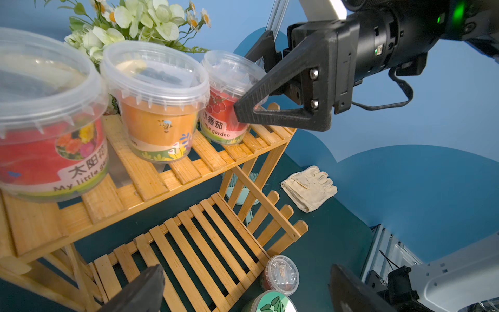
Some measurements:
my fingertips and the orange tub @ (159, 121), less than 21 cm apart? yes
